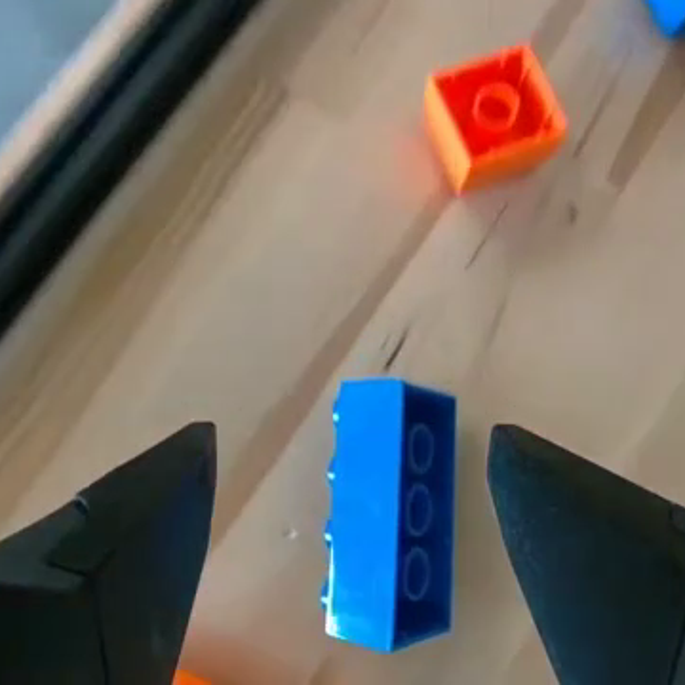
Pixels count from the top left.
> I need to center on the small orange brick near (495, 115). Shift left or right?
Right
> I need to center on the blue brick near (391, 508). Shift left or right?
Right
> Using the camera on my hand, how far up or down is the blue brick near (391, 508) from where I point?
1.3 in down
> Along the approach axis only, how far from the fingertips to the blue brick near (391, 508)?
1.2 in
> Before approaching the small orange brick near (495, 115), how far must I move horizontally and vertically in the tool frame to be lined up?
1.8 in right / 2.3 in up
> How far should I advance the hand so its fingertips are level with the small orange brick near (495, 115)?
4.0 in
